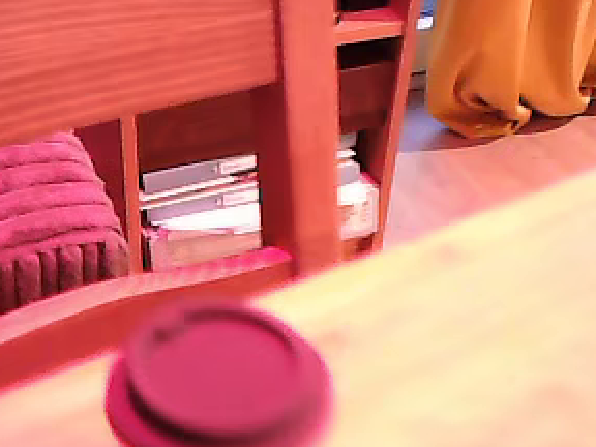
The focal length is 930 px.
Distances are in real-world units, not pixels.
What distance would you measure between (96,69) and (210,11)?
0.172 ft

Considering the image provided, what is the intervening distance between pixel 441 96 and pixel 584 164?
282 millimetres

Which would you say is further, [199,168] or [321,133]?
[199,168]

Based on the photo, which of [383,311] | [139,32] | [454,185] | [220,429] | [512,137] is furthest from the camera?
[512,137]

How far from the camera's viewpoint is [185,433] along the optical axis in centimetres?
13.5

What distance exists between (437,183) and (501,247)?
1.411 m

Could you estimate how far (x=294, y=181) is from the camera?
0.430 meters

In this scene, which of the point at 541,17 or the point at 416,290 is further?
the point at 541,17

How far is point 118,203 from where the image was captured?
1.108m

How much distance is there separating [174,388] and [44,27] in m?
0.233

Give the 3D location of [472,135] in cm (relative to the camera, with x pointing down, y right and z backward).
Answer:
(-16.1, 32.4, -178.7)

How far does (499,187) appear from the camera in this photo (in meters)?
1.652

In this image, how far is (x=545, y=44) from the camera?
171.3cm

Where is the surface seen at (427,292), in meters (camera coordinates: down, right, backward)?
(0.017, 0.032, -0.233)

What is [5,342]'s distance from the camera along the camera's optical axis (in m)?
0.369

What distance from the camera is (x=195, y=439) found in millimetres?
135

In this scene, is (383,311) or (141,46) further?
(141,46)

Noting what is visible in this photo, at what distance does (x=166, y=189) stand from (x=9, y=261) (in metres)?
0.735

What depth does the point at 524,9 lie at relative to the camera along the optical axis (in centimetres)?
160.9

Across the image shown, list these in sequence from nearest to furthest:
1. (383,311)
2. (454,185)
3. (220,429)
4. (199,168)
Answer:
1. (220,429)
2. (383,311)
3. (199,168)
4. (454,185)

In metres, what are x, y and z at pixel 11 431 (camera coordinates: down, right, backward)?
(0.042, -0.058, -0.183)

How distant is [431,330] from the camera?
22.1 cm

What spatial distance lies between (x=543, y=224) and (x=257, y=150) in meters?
0.200
